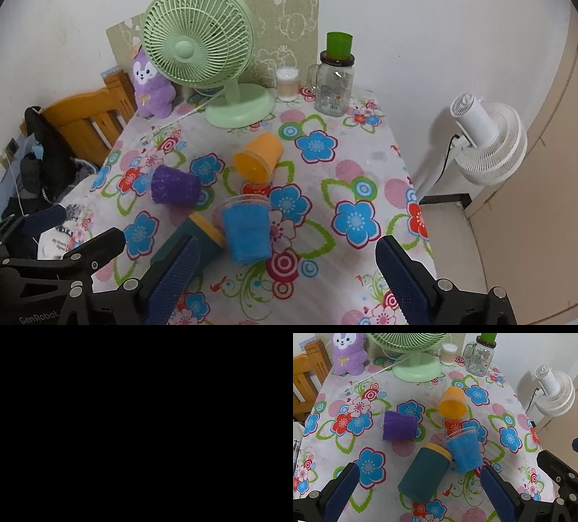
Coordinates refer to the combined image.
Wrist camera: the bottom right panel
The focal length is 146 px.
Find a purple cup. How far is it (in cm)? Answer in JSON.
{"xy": [399, 425], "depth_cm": 29.8}
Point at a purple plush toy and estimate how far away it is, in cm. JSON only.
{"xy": [349, 344], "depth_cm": 39.1}
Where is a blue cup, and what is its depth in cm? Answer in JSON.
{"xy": [464, 451], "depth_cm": 27.8}
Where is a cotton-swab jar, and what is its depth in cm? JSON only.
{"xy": [449, 354], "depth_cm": 48.2}
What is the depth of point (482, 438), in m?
0.349
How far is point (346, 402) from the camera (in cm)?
40.2
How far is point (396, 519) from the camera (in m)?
0.240
